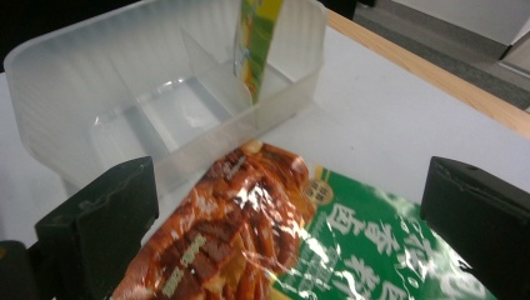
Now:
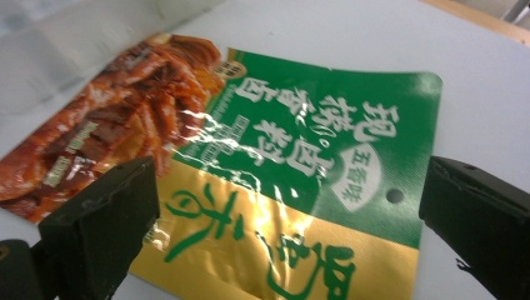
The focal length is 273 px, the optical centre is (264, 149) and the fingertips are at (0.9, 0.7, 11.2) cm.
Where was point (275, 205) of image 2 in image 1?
out of view
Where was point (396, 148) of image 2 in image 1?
out of view
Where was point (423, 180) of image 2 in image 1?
out of view
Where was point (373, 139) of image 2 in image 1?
[460, 295]
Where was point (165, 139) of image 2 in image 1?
[265, 264]
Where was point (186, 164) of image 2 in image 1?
[285, 295]
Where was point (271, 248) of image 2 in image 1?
out of view
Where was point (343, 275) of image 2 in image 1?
out of view
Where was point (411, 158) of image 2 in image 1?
out of view
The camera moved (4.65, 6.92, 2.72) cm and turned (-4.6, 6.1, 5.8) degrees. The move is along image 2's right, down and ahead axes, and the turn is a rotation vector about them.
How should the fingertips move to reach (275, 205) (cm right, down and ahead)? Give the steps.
In image 1: out of view, so can't triangulate
Estimated depth ≈ 14.1 cm
Right of the camera = (x - centre x) · depth / focal length = (275 - 264) · 14.1 / 273 = 0.6 cm
Down from the camera = (y - centre y) · depth / focal length = (205 - 149) · 14.1 / 273 = 2.9 cm
From the fingertips = (right, down, depth) - fingertips = (0.6, 2.9, 14.1) - (0.9, 0.7, 11.2) = (-0.3, 2.2, 2.9) cm
Would closing now pinch that exact spot? no
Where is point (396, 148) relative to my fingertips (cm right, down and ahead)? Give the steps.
In image 1: out of view, so can't triangulate
Estimated depth ≈ 15.2 cm
Right of the camera = (x - centre x) · depth / focal length = (396 - 264) · 15.2 / 273 = 7.3 cm
Down from the camera = (y - centre y) · depth / focal length = (148 - 149) · 15.2 / 273 = -0.1 cm
From the fingertips = (right, down, depth) - fingertips = (7.3, -0.1, 15.2) - (0.9, 0.7, 11.2) = (6.4, -0.8, 4.0) cm
Would closing now pinch that exact spot? no
